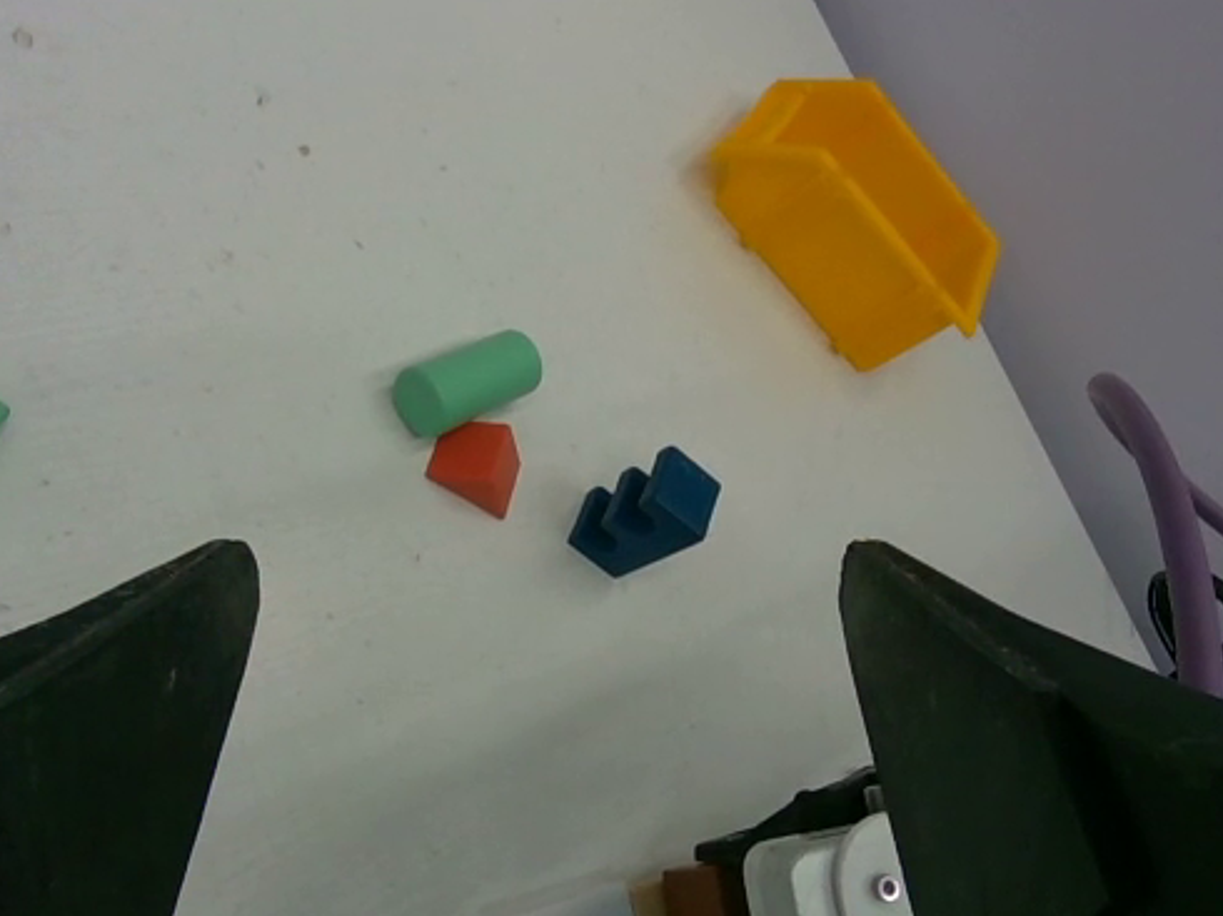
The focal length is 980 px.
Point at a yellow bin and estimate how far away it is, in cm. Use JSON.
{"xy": [857, 218], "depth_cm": 56.3}
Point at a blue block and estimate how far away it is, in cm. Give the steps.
Pixel: (642, 512)
Edges: (622, 475), (667, 555)
Apparent size = sqrt((667 - 622)^2 + (555 - 475)^2) = 92 px
Real size: about 3.8 cm
Distance = focal length * real size / apparent size = 980 * 3.8 / 92 = 40.5 cm
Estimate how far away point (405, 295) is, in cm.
42.5
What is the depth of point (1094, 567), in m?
0.729
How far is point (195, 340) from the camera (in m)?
0.354
